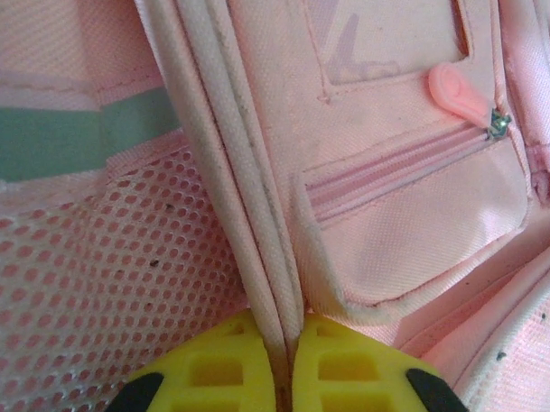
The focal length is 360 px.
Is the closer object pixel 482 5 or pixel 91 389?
pixel 91 389

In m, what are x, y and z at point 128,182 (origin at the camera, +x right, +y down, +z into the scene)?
(-0.033, -0.005, 0.081)

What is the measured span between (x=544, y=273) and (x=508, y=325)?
3.2cm

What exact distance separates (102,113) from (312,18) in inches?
2.11

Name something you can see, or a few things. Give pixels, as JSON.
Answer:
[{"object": "mesh side pocket", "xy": [107, 265]}]

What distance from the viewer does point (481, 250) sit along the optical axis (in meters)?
0.12

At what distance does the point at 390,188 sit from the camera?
0.10 meters

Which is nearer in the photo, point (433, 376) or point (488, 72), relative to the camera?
point (433, 376)

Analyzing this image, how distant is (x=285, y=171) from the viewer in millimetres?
81

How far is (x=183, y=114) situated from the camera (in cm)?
6.5

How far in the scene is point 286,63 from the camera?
8.1 centimetres

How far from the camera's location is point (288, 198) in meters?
0.08

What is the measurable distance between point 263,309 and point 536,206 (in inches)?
5.14

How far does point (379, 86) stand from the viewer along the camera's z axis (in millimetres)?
97

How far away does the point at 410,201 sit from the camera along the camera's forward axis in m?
0.10

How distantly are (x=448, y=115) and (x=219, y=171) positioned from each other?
3.18 inches

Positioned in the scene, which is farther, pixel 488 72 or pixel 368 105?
pixel 488 72

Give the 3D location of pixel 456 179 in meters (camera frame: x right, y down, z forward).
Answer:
(0.057, -0.008, 0.111)
